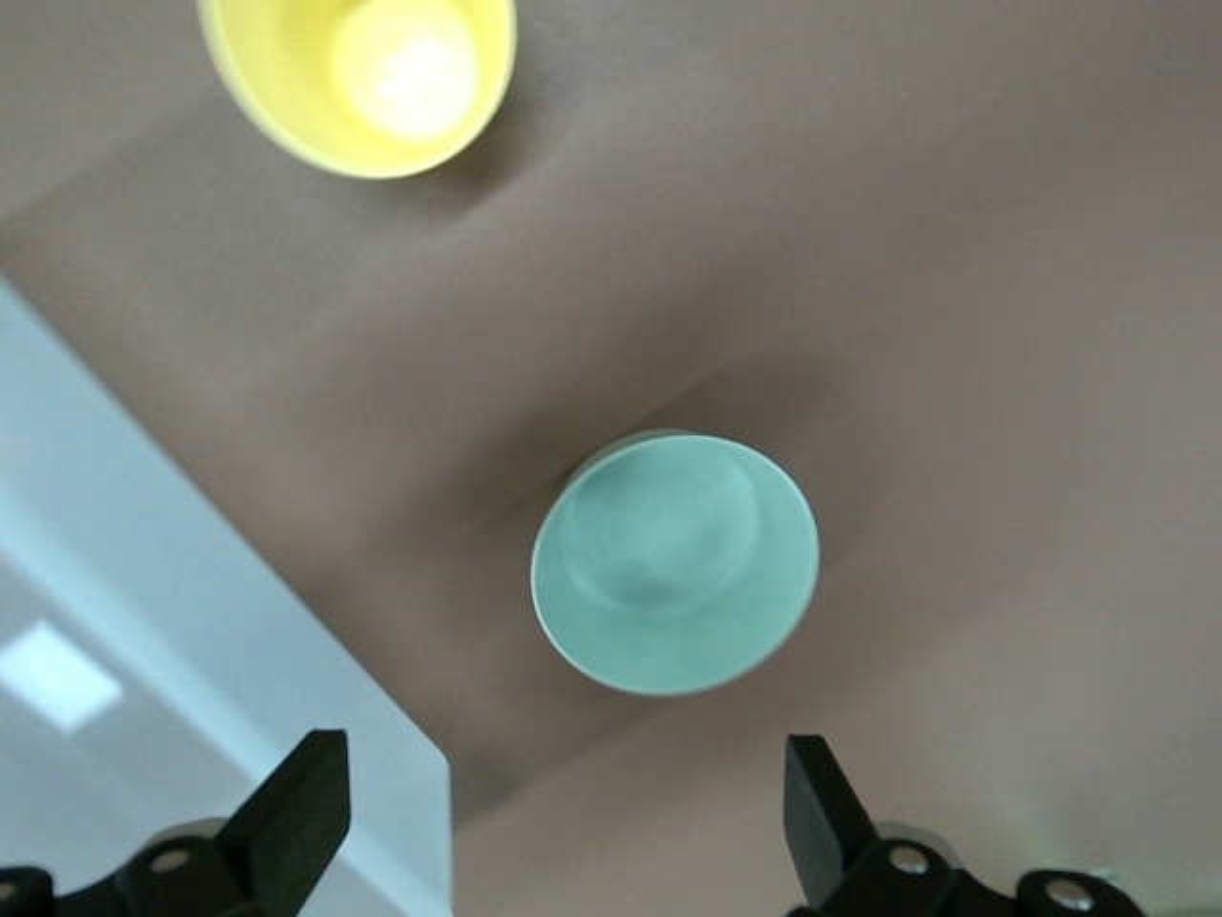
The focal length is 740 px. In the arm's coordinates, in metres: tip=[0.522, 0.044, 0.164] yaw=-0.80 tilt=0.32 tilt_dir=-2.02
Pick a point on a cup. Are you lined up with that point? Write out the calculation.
Cup: pixel (358, 79)
Spot straight below the gripper: (547, 467)
Error right in the picture ≈ -0.057 m
Error up in the picture ≈ 0.148 m
Picture right, in the arm's axes = (cos(yaw), sin(yaw)) = (cos(-0.80), sin(-0.80)) = (0.697, -0.717)
Picture up, in the arm's axes = (-sin(yaw), cos(yaw)) = (0.717, 0.697)
Move = error right × picture right + error up × picture up = -0.057 × (0.697, -0.717) + 0.148 × (0.717, 0.697) = (0.066, 0.144) m
Goal = tip + move = (0.522, 0.044) + (0.066, 0.144) = (0.588, 0.188) m
Distance to move = √(0.066² + 0.144²) = 0.158 m
Lined up (within 0.02 m)? 0.158 ≥ 0.02, so no
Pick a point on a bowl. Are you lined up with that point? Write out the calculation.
Bowl: pixel (676, 562)
Spot straight below the gripper: (547, 467)
Error right in the picture ≈ 0.055 m
Error up in the picture ≈ -0.048 m
Picture right, in the arm's axes = (cos(yaw), sin(yaw)) = (cos(-0.80), sin(-0.80)) = (0.697, -0.717)
Picture up, in the arm's axes = (-sin(yaw), cos(yaw)) = (0.717, 0.697)
Move = error right × picture right + error up × picture up = 0.055 × (0.697, -0.717) + (-0.048) × (0.717, 0.697) = (0.004, -0.073) m
Goal = tip + move = (0.522, 0.044) + (0.004, -0.073) = (0.526, -0.029) m
Distance to move = √(0.004² + (-0.073)²) = 0.073 m
Lined up (within 0.02 m)? 0.073 ≥ 0.02, so no
